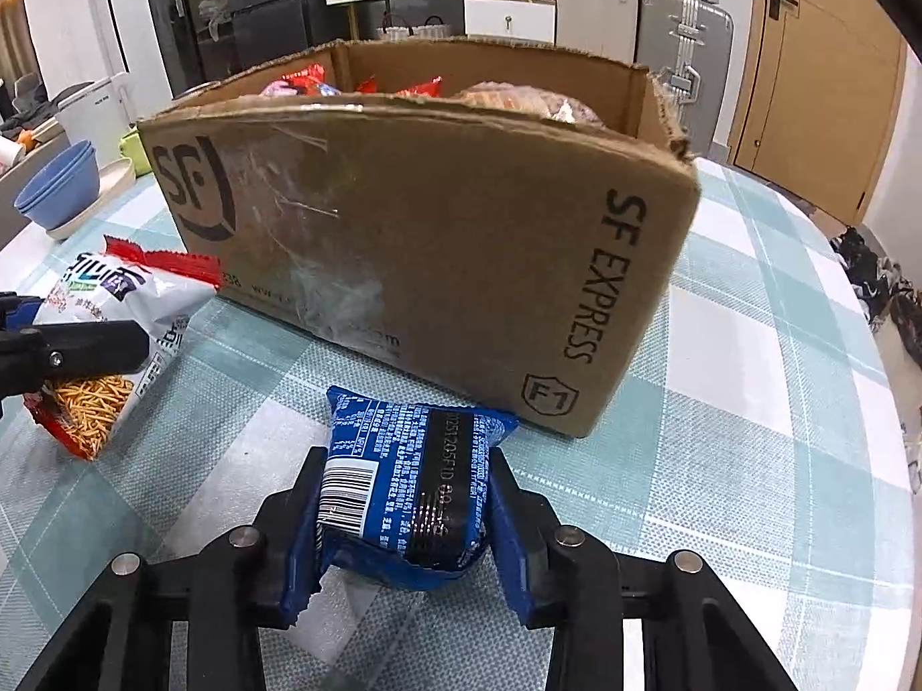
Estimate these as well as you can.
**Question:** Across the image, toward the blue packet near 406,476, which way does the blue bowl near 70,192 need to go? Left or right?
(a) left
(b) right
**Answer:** (b) right

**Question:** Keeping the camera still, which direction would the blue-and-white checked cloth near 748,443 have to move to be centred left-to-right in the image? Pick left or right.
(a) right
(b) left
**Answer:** (b) left

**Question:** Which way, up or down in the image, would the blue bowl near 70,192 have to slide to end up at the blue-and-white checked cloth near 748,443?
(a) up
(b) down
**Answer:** (b) down

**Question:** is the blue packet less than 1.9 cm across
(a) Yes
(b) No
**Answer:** (b) No

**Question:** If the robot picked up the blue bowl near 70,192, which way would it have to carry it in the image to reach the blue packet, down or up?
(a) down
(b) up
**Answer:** (a) down

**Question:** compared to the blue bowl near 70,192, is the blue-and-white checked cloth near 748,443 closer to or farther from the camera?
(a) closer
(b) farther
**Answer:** (a) closer

